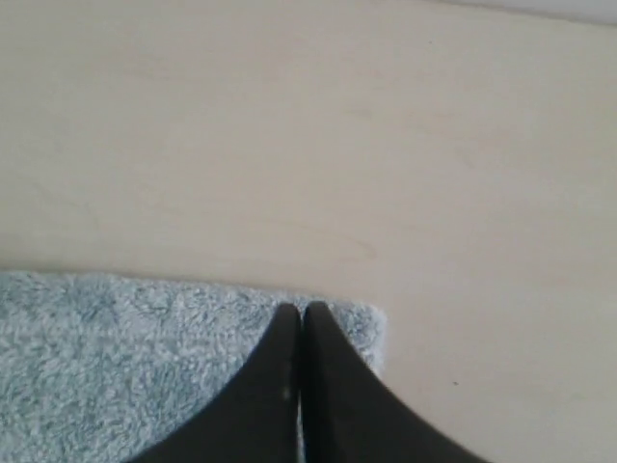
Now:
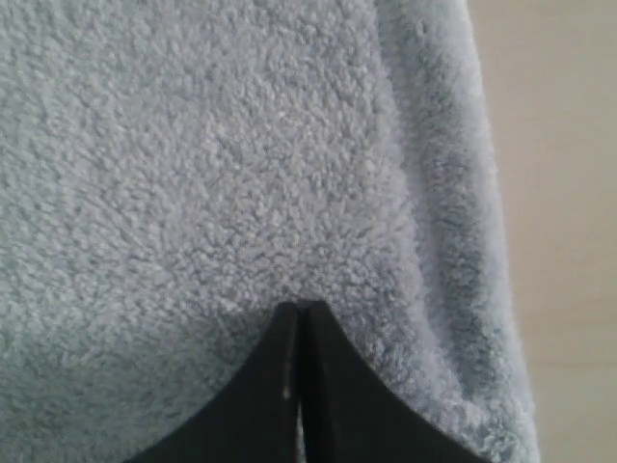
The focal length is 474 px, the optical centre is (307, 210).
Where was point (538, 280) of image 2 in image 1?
out of view
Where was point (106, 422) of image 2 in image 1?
out of view
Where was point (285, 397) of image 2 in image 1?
on the gripper
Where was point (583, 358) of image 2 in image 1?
out of view
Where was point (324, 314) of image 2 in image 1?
on the gripper
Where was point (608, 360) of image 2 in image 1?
out of view
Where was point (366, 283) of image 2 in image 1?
out of view
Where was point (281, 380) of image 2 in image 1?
on the gripper
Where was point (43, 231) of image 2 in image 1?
out of view
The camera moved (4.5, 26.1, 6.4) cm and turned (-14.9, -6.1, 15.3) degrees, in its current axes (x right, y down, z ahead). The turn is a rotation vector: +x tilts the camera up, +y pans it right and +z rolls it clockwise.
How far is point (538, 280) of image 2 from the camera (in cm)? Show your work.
In image 1: out of view, so can't triangulate
Estimated depth: about 12.2 cm
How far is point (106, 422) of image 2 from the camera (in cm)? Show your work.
In image 1: out of view, so can't triangulate
Estimated depth: about 11.7 cm
